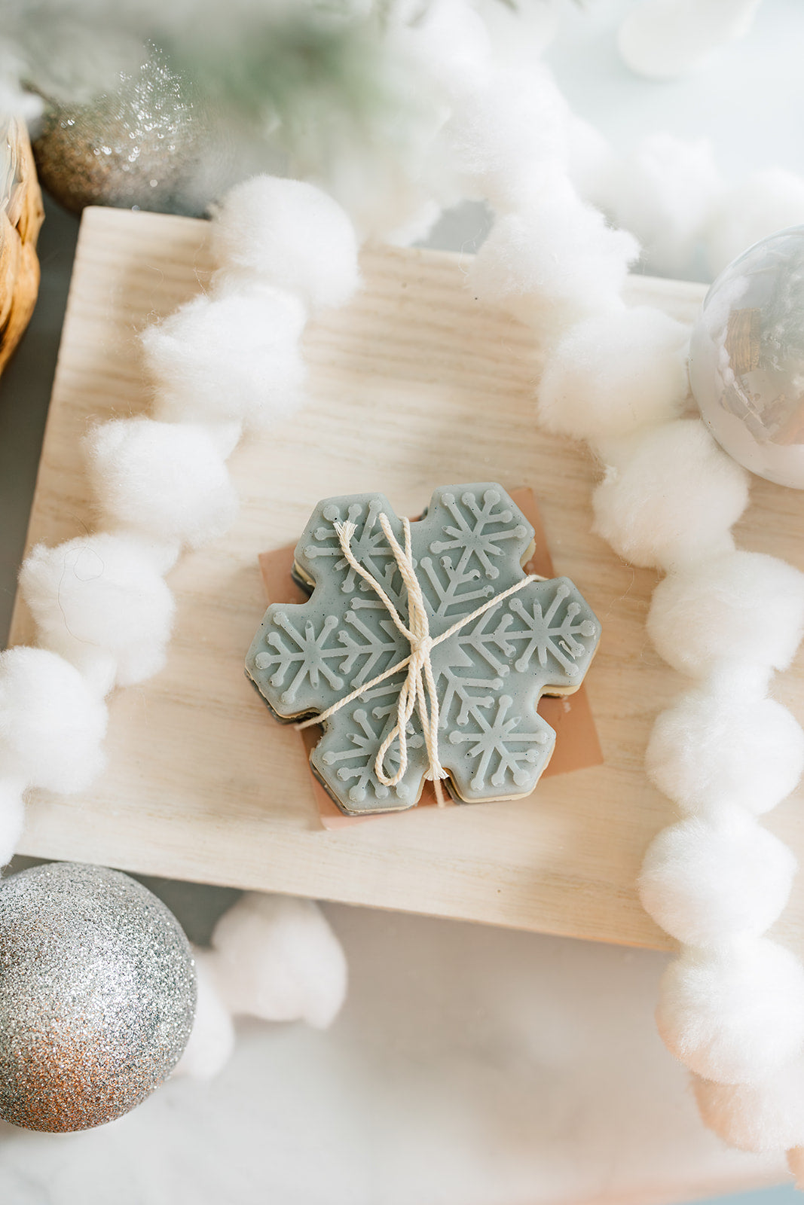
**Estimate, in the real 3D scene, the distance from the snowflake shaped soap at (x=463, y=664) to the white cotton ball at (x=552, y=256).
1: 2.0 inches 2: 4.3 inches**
2

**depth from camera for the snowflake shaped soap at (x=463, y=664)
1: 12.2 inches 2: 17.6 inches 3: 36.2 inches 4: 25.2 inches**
1

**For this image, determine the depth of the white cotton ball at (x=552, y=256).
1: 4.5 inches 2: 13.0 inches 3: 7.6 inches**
2

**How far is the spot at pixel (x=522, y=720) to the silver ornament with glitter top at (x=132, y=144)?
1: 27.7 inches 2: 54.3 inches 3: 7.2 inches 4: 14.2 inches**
3

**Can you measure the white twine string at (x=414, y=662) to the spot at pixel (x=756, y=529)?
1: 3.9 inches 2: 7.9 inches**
1

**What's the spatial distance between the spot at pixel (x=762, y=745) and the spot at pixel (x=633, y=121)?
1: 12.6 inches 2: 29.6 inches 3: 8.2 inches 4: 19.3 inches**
3

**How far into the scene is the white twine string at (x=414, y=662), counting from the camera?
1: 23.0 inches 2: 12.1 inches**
2

